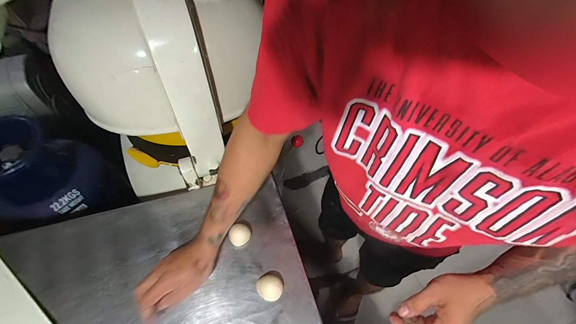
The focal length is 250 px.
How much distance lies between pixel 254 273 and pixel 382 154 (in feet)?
1.155

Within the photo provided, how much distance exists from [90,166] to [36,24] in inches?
16.77

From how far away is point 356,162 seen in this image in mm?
333

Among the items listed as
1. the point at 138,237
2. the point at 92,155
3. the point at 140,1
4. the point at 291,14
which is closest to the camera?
the point at 291,14

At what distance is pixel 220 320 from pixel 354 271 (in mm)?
976

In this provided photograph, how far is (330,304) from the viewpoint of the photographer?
1.154m

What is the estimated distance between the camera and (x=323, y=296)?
1.179 meters

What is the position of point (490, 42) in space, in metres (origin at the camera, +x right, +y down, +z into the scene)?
(0.141, -0.083, 0.174)

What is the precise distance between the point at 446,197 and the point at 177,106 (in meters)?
0.450

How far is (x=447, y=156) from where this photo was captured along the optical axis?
0.246 m

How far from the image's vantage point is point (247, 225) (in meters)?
0.536

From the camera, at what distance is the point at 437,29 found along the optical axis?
18.2 cm

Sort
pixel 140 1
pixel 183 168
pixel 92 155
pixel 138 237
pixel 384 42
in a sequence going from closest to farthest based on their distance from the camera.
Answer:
pixel 384 42 < pixel 140 1 < pixel 138 237 < pixel 183 168 < pixel 92 155

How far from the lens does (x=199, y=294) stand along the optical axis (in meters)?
0.462

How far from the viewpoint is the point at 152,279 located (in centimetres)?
42.0

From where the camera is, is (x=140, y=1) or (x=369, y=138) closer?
(x=369, y=138)

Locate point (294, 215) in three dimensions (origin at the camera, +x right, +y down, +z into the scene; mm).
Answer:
(35, 297, 1390)

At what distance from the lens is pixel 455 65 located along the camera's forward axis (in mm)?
193

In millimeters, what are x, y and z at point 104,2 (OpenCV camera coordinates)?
(-314, -273, 429)

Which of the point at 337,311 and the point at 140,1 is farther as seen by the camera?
the point at 337,311

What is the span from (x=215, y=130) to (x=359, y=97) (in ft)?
1.124

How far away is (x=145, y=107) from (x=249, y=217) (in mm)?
320

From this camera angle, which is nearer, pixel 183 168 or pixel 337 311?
pixel 183 168
